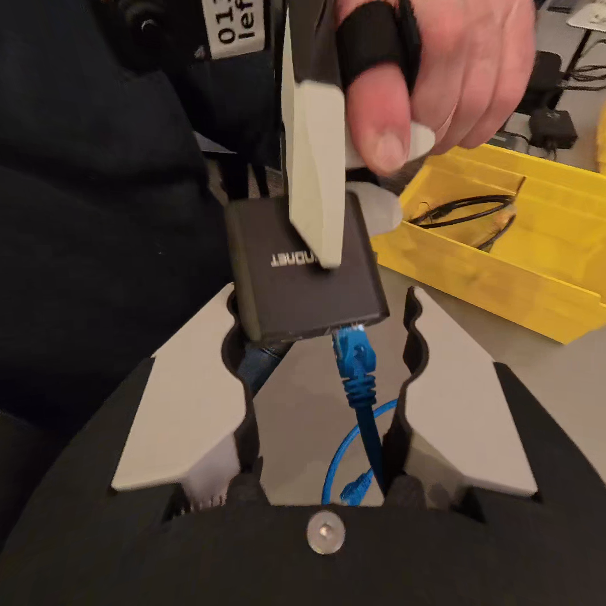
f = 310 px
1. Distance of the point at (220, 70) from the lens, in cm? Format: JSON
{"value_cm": 35.1}
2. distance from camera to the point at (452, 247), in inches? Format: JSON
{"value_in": 14.0}
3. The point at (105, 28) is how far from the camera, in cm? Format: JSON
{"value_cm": 15.0}
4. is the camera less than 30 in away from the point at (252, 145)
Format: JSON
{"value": true}
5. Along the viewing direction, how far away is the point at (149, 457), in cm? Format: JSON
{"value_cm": 6.5}
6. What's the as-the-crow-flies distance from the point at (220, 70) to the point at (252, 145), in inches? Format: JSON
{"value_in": 3.6}
